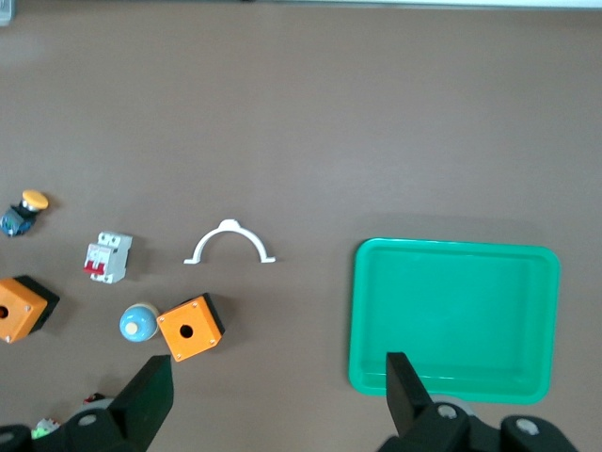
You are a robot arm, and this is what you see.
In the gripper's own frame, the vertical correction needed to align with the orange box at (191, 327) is 0.14 m down.
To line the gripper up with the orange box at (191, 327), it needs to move 0.16 m to the left.
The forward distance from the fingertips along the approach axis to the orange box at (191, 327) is 0.39 m.
